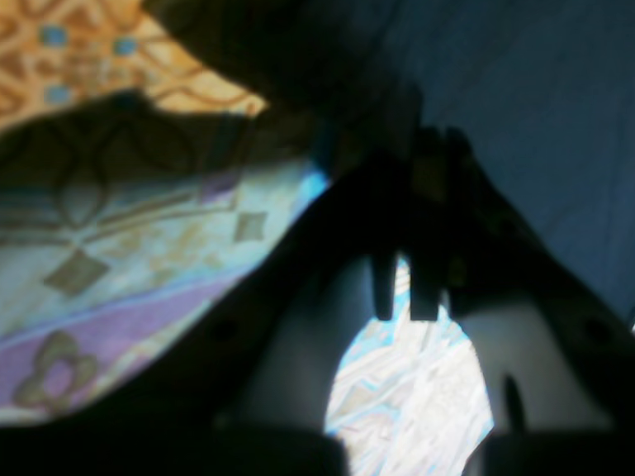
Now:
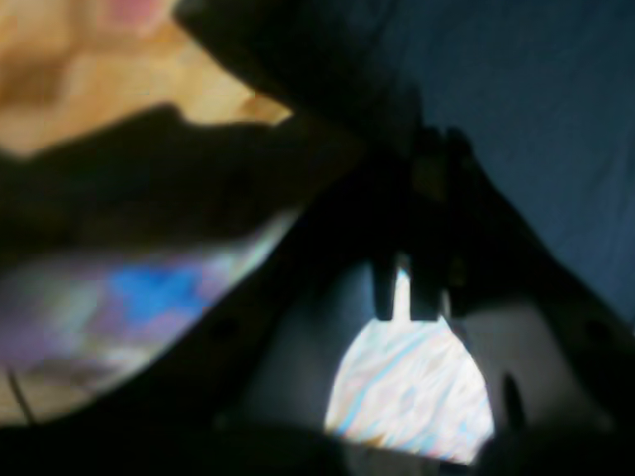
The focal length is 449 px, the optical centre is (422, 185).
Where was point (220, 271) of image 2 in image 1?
hidden
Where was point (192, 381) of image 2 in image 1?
on the gripper
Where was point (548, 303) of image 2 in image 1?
on the gripper
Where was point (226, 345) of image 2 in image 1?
on the gripper
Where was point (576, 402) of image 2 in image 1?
on the gripper
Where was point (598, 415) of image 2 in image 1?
on the gripper
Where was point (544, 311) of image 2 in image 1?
on the gripper
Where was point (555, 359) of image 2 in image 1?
on the gripper
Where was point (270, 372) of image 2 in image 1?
on the gripper
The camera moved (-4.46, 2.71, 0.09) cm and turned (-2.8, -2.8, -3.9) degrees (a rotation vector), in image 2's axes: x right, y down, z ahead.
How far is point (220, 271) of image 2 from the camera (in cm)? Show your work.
In image 1: hidden, so can't triangulate
Estimated depth ~ 11.1 cm
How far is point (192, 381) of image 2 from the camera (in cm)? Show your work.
In image 1: it moves with the camera, so can't triangulate
Estimated depth ~ 5.6 cm
